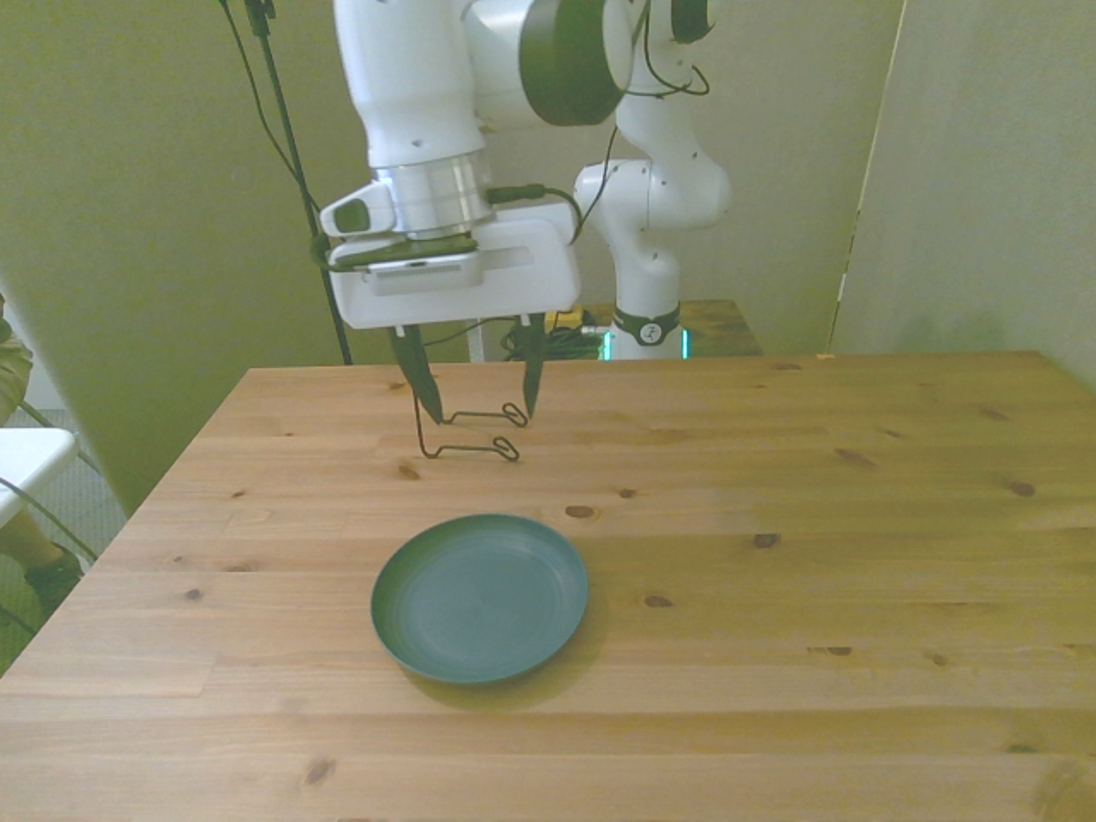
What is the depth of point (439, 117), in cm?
46.4
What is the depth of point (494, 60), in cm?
48.9
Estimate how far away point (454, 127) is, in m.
0.473
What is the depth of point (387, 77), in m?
0.445
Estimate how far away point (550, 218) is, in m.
0.506
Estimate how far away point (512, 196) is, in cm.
50.7
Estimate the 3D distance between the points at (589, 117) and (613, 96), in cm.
2.2
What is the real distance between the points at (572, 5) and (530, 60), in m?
0.044
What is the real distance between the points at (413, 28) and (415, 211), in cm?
11.5
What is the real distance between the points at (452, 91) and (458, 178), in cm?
5.7
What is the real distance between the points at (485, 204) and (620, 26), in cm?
15.8
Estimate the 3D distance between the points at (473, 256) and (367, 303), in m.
0.102
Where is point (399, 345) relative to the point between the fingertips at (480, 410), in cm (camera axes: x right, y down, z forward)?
-6.6, -5.6, -3.2
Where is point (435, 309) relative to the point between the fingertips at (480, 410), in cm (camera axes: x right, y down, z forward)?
-3.0, -8.2, -6.2
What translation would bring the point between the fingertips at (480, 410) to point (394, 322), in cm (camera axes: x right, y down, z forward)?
-6.8, -7.4, -4.2
